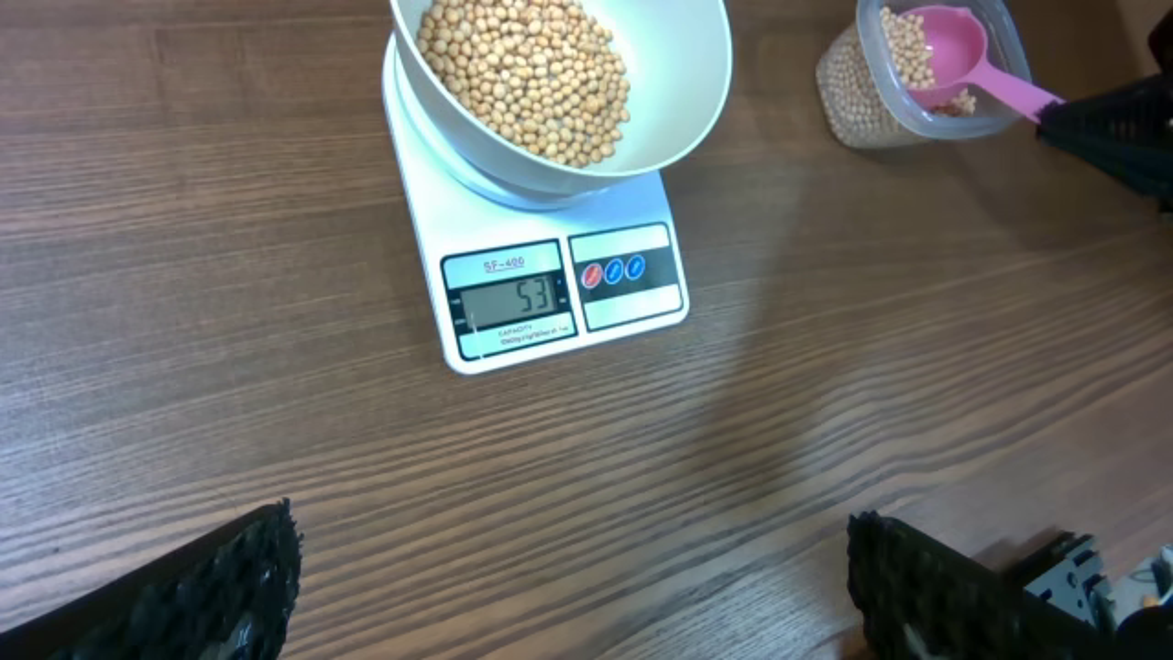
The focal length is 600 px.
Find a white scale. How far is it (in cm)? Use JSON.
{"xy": [556, 281], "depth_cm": 32.8}
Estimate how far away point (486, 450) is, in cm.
31.6
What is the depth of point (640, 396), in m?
0.357
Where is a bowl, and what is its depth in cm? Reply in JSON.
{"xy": [673, 43], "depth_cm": 32.1}
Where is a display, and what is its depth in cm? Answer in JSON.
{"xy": [499, 303], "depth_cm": 31.3}
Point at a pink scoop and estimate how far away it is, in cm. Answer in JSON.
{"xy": [955, 33], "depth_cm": 43.2}
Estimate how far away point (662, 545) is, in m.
0.346
